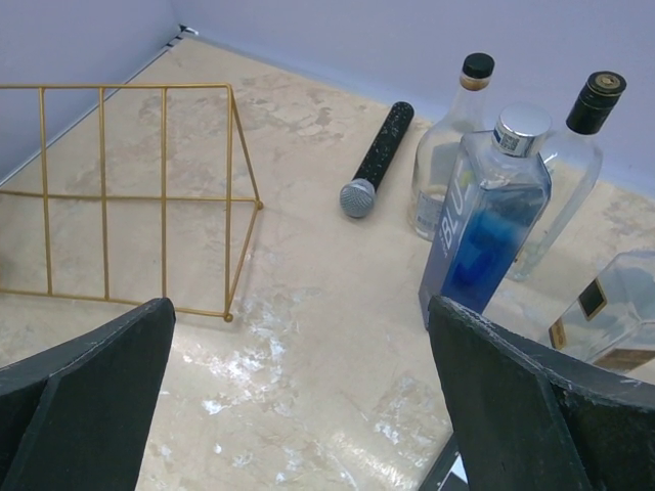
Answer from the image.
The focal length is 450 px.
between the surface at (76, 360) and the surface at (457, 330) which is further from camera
The surface at (457, 330).
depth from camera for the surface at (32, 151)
79.9 cm.
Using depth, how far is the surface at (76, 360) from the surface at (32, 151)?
89.1 cm.
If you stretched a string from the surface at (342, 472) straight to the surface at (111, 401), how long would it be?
42.7 cm.
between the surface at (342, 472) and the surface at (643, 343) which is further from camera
The surface at (342, 472).
